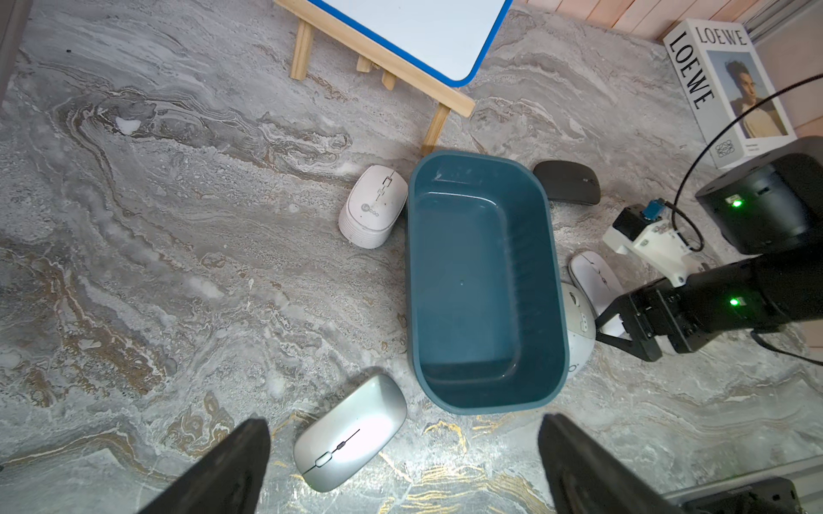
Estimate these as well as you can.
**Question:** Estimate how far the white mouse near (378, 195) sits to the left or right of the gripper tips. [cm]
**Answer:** 2.9 cm to the left

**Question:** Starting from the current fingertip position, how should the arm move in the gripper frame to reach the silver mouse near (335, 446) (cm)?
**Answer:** 6.3 cm to the left; 16.8 cm down; 9.8 cm forward

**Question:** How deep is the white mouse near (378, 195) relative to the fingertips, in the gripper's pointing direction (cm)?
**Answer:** 24.4 cm

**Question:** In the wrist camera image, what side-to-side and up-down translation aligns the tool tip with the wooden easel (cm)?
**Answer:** 8.9 cm to the left; 15.8 cm up

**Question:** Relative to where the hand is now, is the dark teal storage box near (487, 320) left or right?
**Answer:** Right

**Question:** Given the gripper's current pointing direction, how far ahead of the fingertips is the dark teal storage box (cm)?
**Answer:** 20.9 cm

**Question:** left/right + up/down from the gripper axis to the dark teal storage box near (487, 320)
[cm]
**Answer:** 9.5 cm to the right; 12.3 cm down

